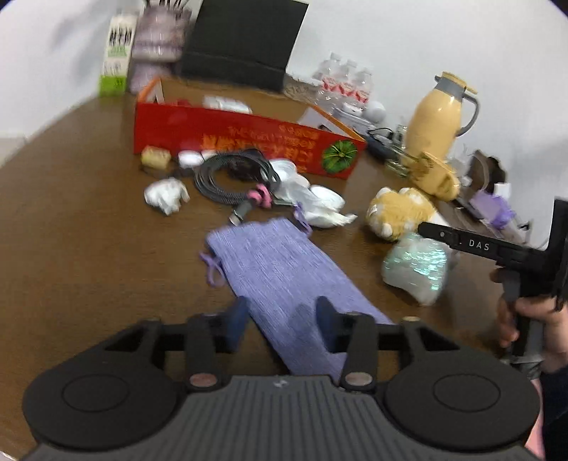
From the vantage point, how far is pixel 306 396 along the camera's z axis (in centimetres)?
5.3

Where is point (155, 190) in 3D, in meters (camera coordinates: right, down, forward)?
(-0.112, -0.041, 0.211)

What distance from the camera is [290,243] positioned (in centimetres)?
23.0

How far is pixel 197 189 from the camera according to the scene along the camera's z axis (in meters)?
0.265

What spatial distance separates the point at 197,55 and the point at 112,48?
232 millimetres

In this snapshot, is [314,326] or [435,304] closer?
[314,326]

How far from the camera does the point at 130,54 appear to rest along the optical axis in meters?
0.456

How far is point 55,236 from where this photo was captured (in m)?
0.157

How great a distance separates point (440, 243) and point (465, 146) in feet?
3.788

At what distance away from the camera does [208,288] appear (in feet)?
0.582

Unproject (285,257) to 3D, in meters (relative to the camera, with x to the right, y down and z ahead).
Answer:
(0.002, 0.017, 0.214)

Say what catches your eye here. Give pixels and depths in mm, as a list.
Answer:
- small yellow block (154, 157): 266 mm
- plush (401, 210): 274 mm
- purple cloth pouch (284, 279): 196 mm
- shiny crumpled wrapper (415, 267): 210 mm
- red cardboard box (241, 138): 316 mm
- crumpled tissue (164, 193): 208 mm

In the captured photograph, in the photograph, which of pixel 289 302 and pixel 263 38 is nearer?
pixel 289 302

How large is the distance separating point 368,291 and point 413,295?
44 mm

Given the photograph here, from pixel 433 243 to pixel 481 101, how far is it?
117.3 centimetres

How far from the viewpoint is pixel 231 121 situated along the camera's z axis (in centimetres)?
29.5

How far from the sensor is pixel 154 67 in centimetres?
48.9
